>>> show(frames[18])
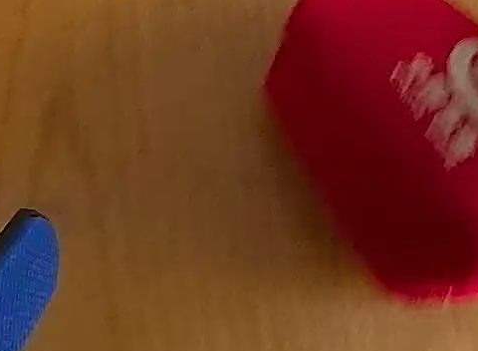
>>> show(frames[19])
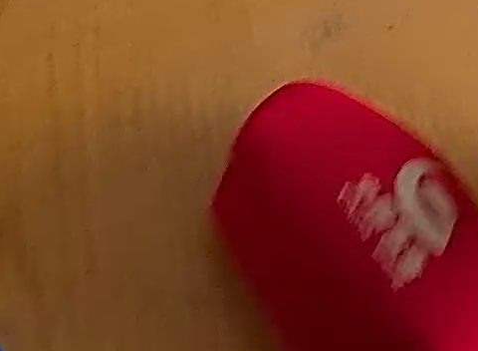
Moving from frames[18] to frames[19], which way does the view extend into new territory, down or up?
up
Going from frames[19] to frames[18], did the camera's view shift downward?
yes
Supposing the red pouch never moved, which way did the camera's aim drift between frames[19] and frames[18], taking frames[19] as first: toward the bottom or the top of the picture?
the bottom
